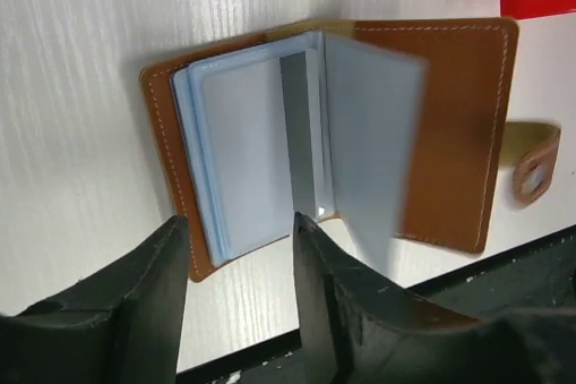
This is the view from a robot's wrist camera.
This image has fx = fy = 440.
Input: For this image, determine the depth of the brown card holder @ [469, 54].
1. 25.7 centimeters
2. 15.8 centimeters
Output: 2
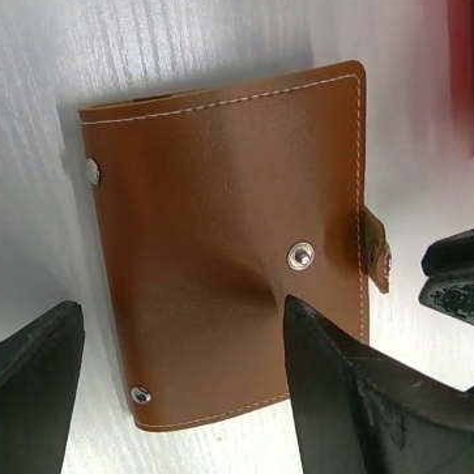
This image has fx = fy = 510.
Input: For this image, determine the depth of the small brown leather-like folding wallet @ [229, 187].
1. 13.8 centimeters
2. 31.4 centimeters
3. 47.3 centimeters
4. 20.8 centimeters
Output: 1
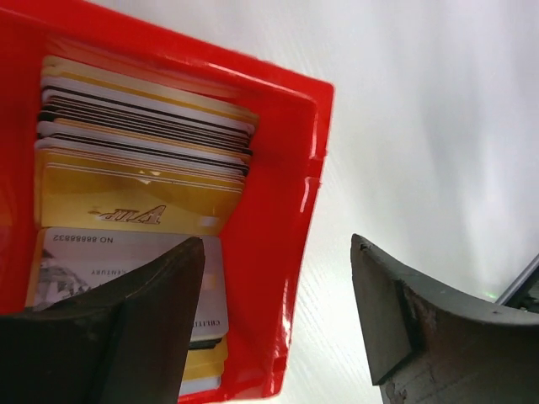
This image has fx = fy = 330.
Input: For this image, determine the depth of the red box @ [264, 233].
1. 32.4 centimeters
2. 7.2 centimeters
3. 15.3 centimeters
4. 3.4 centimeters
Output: 3
